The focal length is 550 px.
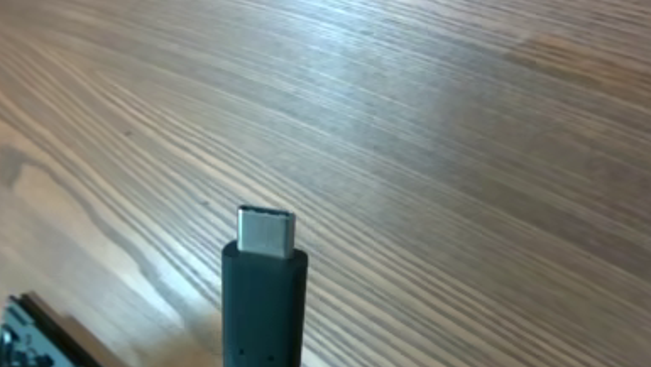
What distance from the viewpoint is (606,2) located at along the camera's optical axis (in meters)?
0.305

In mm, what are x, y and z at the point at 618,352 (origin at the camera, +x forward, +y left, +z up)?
(291, -147, -86)

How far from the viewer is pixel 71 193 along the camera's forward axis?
0.490 m

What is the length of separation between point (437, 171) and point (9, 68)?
18.15 inches

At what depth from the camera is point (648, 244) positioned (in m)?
0.289

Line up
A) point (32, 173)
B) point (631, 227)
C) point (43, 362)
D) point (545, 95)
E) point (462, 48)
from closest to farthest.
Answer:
point (631, 227) → point (545, 95) → point (462, 48) → point (43, 362) → point (32, 173)

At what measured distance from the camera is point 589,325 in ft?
0.975

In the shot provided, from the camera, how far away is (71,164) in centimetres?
49.1

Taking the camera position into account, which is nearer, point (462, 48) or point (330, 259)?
point (462, 48)

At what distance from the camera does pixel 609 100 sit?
0.301m

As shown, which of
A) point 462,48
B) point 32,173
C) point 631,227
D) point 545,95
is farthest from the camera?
point 32,173

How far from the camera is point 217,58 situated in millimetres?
418

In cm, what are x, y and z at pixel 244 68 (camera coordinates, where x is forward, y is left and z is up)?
(40.6, 6.1, 8.4)

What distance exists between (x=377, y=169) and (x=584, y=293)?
0.134 metres

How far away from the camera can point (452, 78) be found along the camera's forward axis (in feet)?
1.107

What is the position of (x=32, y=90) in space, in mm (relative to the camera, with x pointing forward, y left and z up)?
(526, 293, 94)

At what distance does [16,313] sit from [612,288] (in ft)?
1.627

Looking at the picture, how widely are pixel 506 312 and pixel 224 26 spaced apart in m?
0.280

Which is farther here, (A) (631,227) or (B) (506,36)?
(B) (506,36)

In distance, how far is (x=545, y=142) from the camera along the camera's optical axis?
0.313 meters

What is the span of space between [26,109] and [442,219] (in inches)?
16.92

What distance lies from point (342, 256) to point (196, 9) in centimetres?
22.6

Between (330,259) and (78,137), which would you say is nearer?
(330,259)
